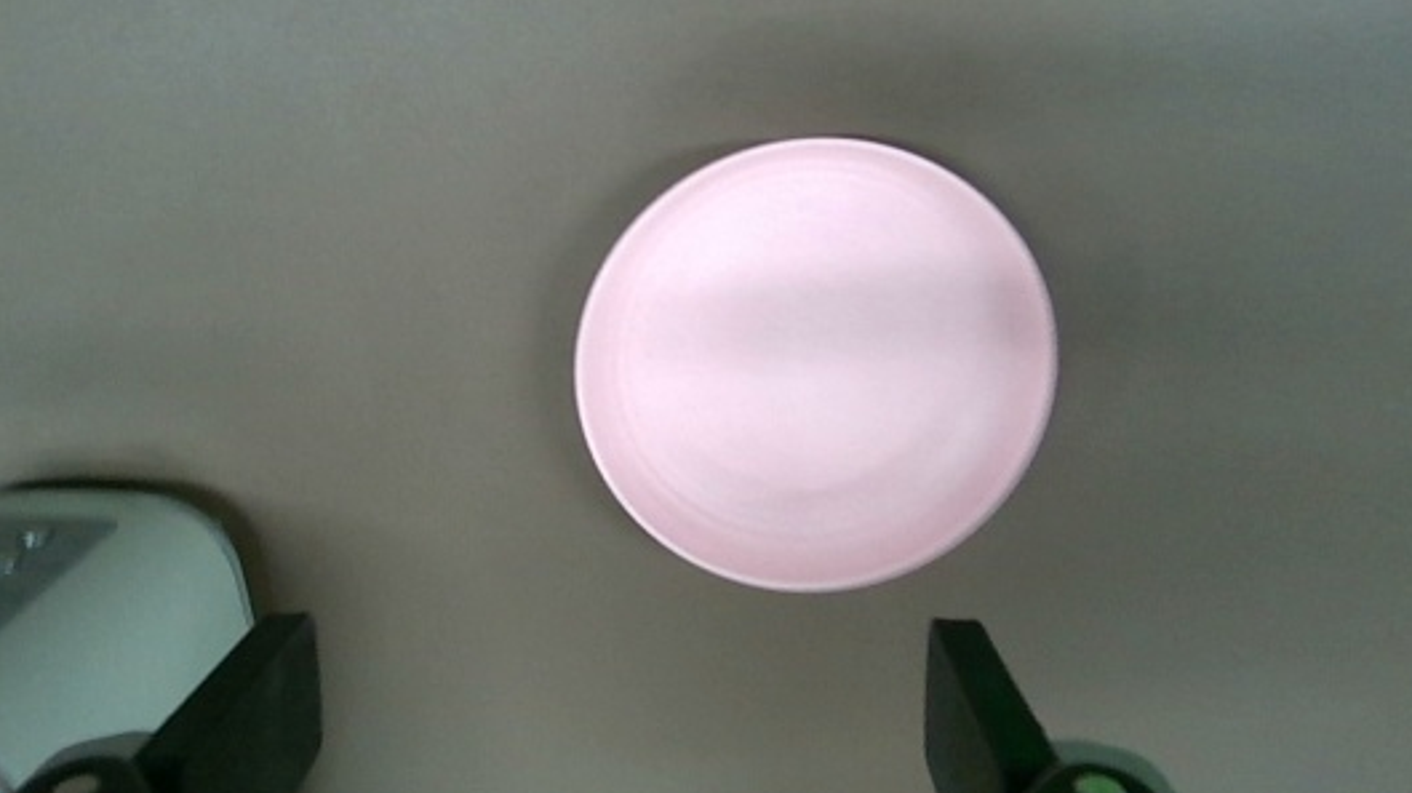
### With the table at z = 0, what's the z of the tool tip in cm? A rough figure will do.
29

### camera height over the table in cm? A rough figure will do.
44

